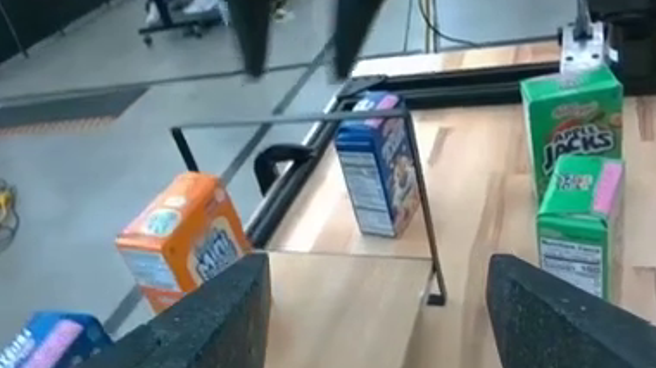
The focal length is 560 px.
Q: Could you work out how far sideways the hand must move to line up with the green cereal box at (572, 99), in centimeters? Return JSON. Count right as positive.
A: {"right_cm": 18.5}
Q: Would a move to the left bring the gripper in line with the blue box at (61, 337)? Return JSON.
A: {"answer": true}
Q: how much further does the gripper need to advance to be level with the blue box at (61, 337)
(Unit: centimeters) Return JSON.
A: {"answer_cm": 14.5}
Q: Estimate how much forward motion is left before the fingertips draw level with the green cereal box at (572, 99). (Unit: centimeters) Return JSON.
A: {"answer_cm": 35.0}
